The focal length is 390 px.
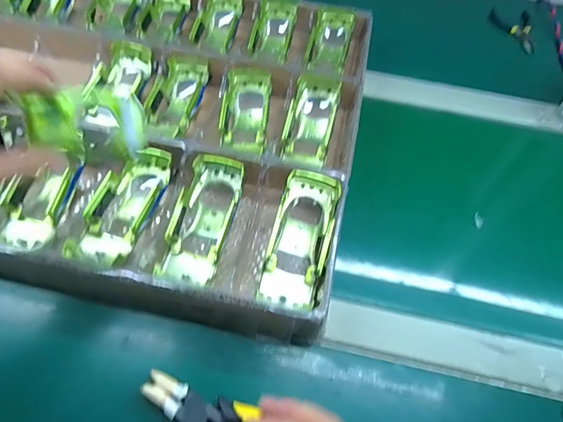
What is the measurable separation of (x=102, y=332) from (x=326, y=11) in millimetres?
500

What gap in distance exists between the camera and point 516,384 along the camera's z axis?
0.335 meters

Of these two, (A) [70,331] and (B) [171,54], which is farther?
(B) [171,54]

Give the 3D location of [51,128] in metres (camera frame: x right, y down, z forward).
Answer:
(-0.163, -0.058, 0.277)

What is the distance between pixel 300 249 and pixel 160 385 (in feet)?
0.548

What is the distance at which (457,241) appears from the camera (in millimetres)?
743

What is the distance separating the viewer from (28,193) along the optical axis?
0.394m

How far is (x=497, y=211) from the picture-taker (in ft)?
2.200

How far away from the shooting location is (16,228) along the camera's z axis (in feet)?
1.257

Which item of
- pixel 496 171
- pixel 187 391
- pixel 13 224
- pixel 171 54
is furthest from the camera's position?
pixel 496 171

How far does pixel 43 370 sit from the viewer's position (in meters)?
0.413

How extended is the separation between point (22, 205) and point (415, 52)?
58.4 cm

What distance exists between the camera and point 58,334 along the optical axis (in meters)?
0.422

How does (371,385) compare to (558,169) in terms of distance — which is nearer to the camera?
(371,385)

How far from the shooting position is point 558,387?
32.8 centimetres

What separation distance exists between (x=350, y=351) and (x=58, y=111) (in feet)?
0.985

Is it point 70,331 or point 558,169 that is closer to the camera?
point 70,331

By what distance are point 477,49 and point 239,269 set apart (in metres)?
0.516

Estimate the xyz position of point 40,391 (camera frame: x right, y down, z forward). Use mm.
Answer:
(-250, 187, 408)

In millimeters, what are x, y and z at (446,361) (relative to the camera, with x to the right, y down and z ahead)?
(144, 131, 342)

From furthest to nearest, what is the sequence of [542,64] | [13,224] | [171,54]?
[542,64], [171,54], [13,224]

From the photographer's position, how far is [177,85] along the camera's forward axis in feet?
1.605

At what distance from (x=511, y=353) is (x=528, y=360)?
0.045ft
